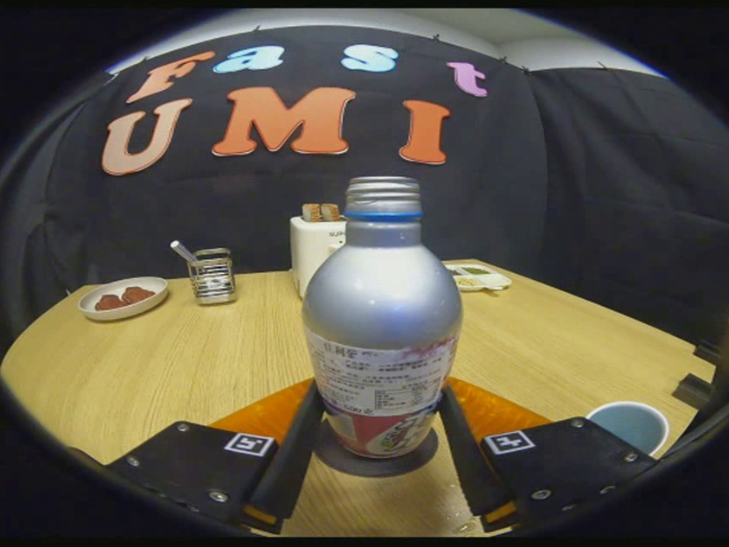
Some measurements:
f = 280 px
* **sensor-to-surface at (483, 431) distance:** 8 centimeters
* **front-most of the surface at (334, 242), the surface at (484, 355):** the surface at (484, 355)
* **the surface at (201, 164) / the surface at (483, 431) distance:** 72 centimeters
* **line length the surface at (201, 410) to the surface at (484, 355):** 30 centimeters
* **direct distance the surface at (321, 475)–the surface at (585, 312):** 50 centimeters
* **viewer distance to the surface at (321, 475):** 13 centimeters
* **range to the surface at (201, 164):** 54 centimeters
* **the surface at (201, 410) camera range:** 18 centimeters
